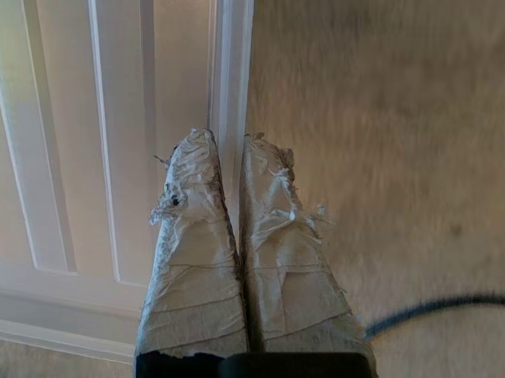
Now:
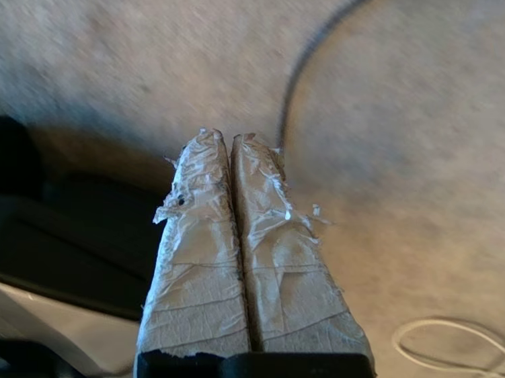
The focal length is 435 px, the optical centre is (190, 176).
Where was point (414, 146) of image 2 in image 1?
out of view
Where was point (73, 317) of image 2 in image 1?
out of view
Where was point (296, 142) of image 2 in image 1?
out of view
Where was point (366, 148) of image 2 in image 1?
out of view
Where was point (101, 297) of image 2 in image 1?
out of view
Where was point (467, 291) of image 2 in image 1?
out of view
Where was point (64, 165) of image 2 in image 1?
out of view
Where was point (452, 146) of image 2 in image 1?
out of view
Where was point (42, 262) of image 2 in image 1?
out of view
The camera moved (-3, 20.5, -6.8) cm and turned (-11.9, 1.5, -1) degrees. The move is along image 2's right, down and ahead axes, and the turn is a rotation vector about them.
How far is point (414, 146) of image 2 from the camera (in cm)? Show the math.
Match in image 1: out of view, so can't triangulate
Depth by eye ≈ 48.9 cm
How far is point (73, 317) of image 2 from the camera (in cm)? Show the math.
Match in image 1: out of view, so can't triangulate
Depth by eye ≈ 33.7 cm
